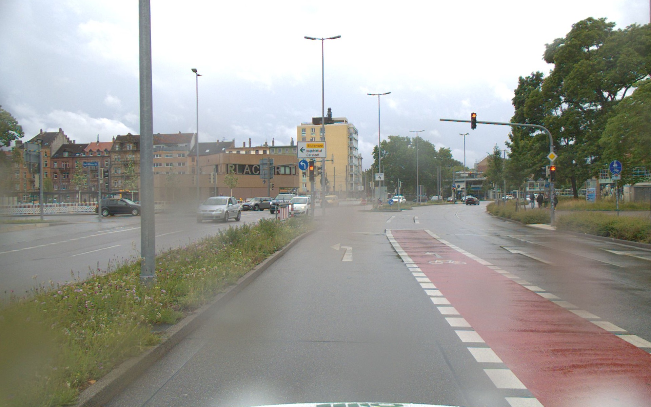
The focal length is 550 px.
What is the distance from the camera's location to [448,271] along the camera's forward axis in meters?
11.5

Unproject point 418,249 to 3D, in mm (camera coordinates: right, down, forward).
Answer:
(2598, 1400, 16301)

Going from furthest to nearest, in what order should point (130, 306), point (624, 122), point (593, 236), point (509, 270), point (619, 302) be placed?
point (624, 122) > point (593, 236) > point (509, 270) > point (619, 302) > point (130, 306)

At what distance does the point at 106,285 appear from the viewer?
7.35 metres

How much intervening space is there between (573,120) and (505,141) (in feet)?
79.0

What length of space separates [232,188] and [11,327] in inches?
2616

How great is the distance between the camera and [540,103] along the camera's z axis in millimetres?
65212

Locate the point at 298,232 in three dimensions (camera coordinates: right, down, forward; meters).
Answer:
(-1.19, 1.13, 20.11)

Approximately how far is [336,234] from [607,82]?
4526 cm

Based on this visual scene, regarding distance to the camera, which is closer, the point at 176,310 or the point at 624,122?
the point at 176,310

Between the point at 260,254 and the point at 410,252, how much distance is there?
4.36 metres

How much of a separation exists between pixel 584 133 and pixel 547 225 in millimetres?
45620

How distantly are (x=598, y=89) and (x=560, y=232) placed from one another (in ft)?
141

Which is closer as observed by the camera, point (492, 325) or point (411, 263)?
point (492, 325)

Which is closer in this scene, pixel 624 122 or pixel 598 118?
pixel 624 122

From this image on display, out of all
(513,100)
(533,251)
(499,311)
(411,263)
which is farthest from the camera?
(513,100)

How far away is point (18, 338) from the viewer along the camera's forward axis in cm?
527

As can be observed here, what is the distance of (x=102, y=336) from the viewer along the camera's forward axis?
4.57 metres

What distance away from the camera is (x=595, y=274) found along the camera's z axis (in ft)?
36.5

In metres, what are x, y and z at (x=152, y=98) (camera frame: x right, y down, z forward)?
(-2.62, -1.41, 8.02)

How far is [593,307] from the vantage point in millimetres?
7838

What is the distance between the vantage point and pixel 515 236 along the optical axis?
71.4 ft

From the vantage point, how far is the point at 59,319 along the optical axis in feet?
18.8
